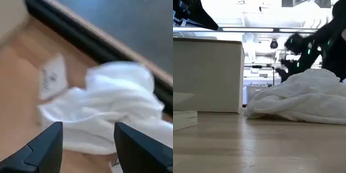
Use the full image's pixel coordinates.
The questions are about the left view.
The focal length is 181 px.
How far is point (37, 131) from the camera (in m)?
0.19
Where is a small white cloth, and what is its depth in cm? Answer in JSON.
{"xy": [114, 106], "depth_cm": 17.5}
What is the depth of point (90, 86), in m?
0.19
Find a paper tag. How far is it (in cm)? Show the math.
Pixel: (52, 75)
Edge pixels: (40, 77), (66, 77)
Apparent span = 66 - 40 = 26 px
Physical span ≈ 3.2 cm
Depth = focal length · physical span / apparent span = 181 · 3.2 / 26 = 22.3 cm
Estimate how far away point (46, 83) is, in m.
0.22
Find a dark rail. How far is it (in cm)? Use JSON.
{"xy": [125, 58], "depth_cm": 21.0}
